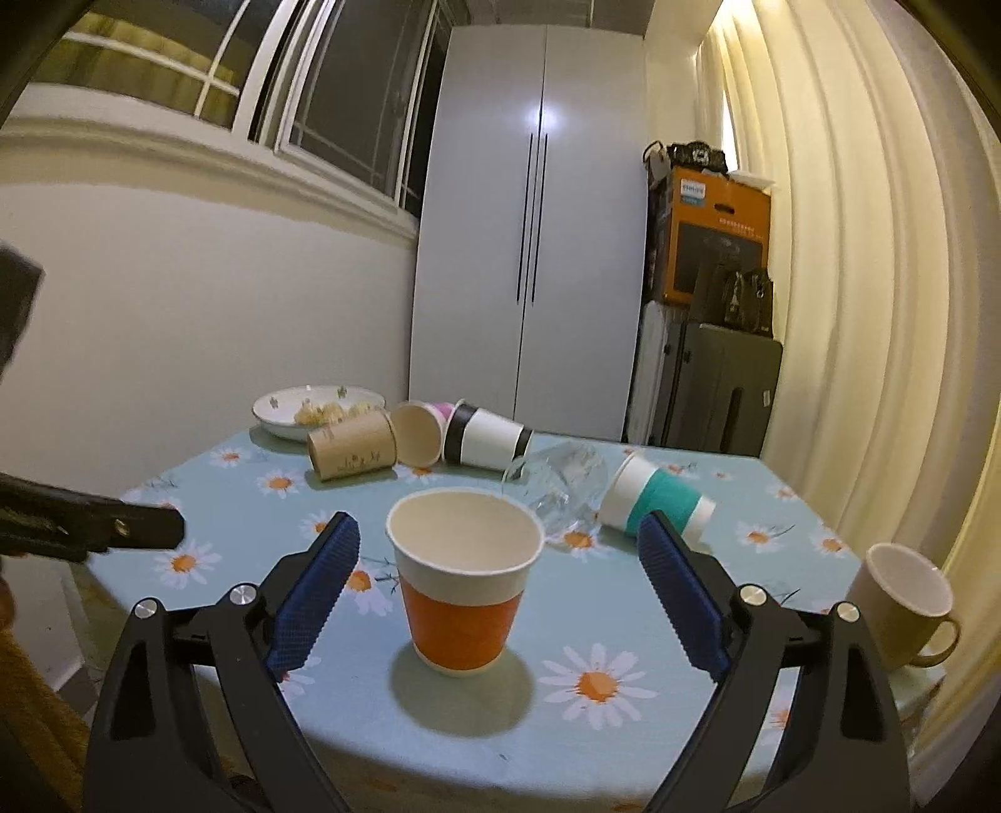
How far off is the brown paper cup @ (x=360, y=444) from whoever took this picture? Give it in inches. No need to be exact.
15 in
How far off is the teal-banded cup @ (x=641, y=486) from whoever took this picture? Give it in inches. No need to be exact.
12 in
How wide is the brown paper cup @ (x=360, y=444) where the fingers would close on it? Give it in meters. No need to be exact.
0.06 m
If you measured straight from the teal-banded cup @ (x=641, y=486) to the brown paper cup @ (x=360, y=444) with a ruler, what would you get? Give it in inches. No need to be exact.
11 in
